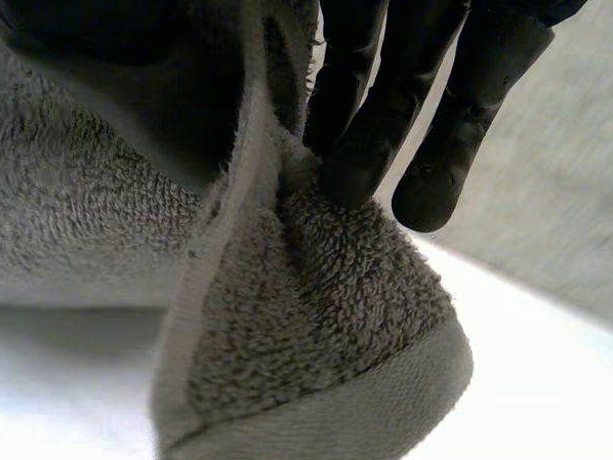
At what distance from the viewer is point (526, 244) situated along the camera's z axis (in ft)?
1.938

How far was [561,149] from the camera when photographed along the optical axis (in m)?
0.547

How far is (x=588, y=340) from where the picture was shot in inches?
19.92

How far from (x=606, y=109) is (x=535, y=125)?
78 millimetres

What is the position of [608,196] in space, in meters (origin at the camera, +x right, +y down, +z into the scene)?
(0.397, -0.044, 0.536)

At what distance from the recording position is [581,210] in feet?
1.813

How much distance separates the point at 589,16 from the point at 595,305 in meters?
0.378

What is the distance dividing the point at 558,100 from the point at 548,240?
0.190 metres

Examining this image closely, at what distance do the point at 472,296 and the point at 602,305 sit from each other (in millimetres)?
203

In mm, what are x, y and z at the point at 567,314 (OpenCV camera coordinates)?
(359, 116, 561)

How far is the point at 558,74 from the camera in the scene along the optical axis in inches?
20.90

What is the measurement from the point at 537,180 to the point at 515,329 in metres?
0.218

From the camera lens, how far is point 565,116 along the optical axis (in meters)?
0.538

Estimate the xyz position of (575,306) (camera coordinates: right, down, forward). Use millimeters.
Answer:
(382, 109, 578)

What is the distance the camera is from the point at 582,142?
0.536 m

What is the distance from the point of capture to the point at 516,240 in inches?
23.44

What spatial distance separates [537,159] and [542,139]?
26 mm

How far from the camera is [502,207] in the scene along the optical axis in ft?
1.947
